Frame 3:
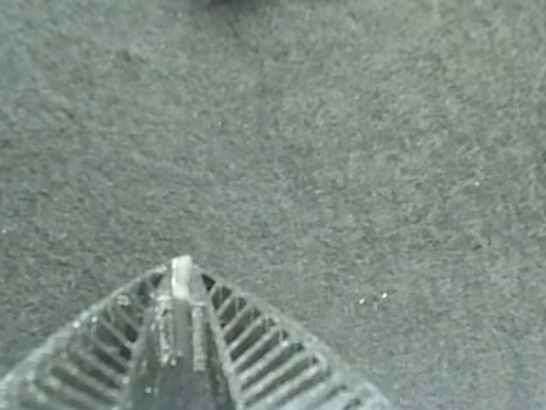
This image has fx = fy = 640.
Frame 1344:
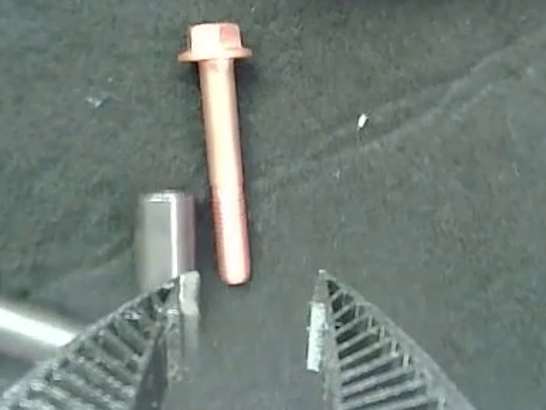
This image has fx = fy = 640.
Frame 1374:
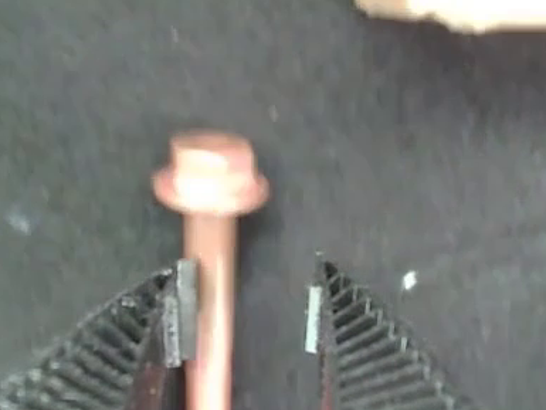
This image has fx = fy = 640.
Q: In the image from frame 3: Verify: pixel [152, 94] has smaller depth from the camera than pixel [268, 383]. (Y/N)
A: N
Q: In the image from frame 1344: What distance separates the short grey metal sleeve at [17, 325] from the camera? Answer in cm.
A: 17.4
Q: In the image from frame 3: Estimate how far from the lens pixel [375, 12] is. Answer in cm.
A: 13.1
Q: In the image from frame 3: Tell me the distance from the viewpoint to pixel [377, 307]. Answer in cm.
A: 13.5
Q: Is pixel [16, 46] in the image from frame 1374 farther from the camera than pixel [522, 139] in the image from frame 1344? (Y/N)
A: N
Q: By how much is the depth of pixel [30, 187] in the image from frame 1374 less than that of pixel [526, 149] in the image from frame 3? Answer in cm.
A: 2.3
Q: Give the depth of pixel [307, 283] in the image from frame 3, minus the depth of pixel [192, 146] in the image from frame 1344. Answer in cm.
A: -5.3
